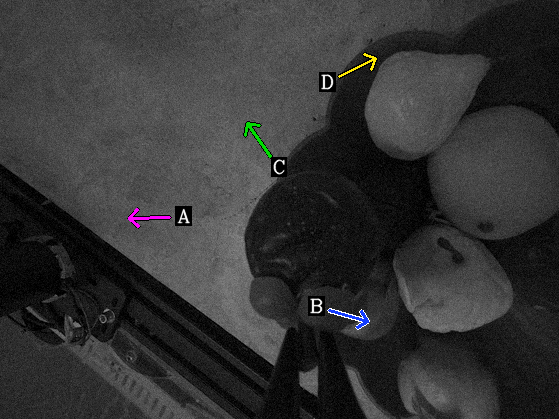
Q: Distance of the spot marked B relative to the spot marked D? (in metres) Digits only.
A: 0.152
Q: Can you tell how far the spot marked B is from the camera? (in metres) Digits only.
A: 0.138
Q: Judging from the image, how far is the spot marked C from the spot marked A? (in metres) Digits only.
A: 0.165
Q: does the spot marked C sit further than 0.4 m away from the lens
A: No
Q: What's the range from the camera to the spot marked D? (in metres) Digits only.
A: 0.140
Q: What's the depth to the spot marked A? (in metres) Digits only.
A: 0.277
